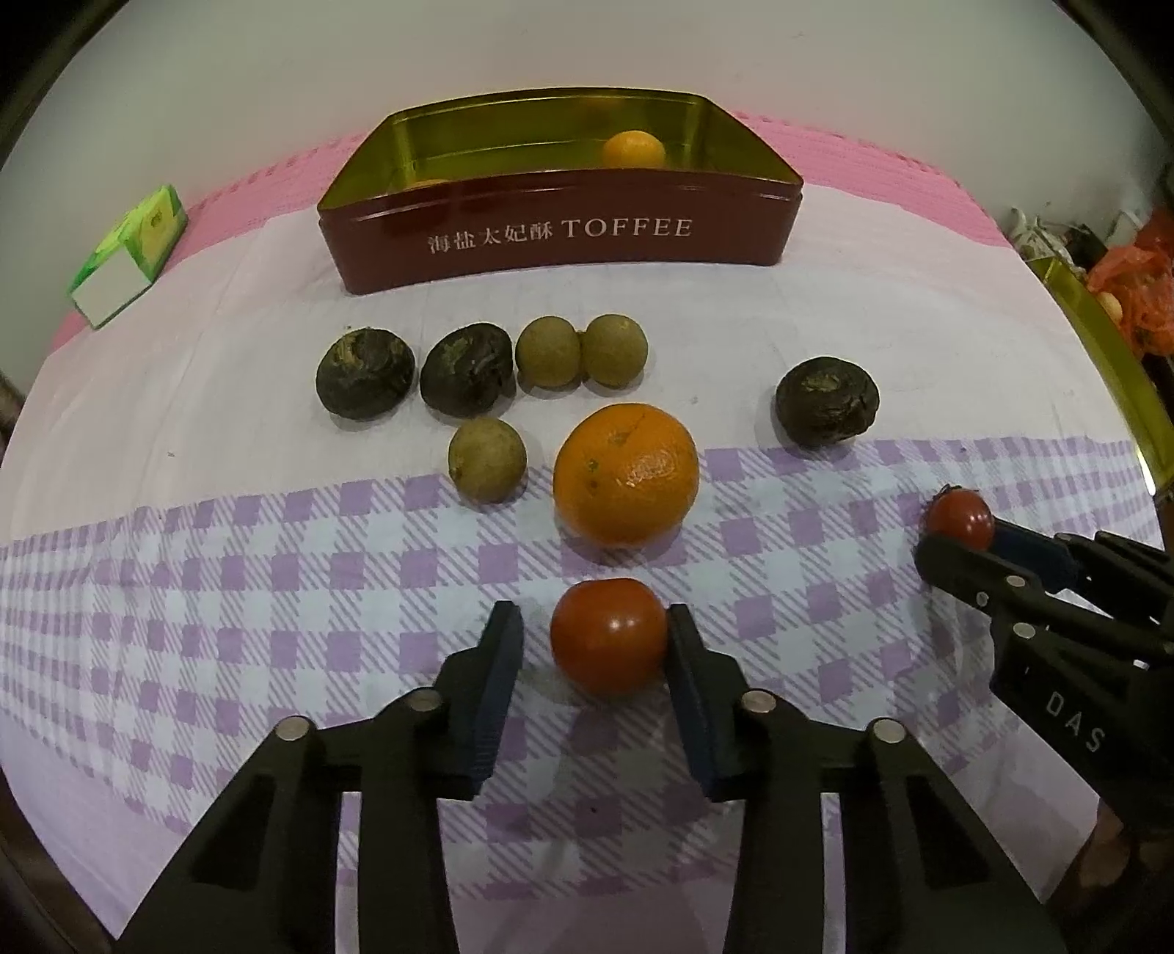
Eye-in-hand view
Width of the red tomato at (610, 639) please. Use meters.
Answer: I'd estimate 0.029 m.
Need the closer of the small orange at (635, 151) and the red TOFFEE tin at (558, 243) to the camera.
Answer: That would be the red TOFFEE tin.
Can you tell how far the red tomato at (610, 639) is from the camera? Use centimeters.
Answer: Roughly 10.3 cm from the viewpoint.
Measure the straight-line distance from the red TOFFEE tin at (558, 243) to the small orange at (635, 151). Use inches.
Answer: Straight line: 4.2 in.
